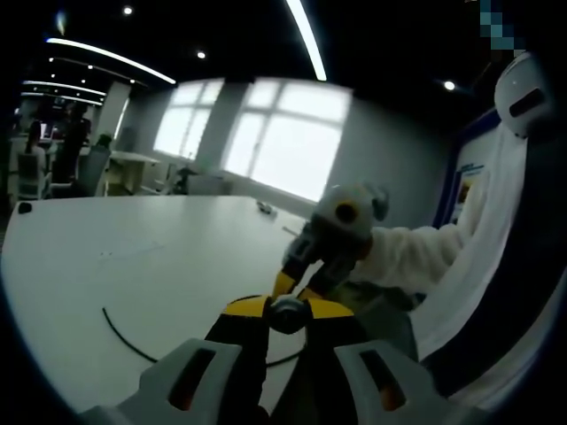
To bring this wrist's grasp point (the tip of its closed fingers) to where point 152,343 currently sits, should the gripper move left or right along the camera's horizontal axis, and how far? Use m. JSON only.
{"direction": "left", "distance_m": 0.261}

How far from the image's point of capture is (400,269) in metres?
0.273

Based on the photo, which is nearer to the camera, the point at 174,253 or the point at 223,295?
the point at 223,295

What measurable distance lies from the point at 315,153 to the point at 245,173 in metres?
1.074

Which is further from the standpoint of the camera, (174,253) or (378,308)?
(174,253)

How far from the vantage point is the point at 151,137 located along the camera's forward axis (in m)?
3.304

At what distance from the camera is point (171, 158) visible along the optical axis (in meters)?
3.145

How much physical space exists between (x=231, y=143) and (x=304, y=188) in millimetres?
1363

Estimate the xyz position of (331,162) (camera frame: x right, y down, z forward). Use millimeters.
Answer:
(593, -668, 2319)

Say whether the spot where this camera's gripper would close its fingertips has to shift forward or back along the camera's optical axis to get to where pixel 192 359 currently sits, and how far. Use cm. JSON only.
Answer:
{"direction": "back", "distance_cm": 6.7}

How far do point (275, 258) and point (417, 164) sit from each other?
2.182 meters

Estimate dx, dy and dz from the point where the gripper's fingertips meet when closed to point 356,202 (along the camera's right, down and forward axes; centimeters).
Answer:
(7.7, -7.2, 8.9)

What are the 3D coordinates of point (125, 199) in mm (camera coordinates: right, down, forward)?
(-921, -82, 781)

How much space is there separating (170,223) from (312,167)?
197.9cm

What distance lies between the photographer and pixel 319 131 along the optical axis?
7.601 ft

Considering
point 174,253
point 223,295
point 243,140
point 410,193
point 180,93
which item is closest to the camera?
point 223,295

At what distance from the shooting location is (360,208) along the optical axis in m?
0.204

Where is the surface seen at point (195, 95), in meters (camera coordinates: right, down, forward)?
(-1.792, -2.351, 2.847)

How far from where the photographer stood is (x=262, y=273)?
67.5 centimetres

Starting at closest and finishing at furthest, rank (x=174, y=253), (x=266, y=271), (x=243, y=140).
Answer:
(x=174, y=253) < (x=266, y=271) < (x=243, y=140)

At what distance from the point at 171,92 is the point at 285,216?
4.035 metres

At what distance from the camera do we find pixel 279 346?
0.358m

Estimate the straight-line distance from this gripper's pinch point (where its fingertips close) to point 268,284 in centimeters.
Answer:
53.5

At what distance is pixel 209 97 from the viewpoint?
2762mm

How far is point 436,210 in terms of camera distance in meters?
1.859

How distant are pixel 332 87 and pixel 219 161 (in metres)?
2.084

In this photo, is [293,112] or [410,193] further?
[293,112]
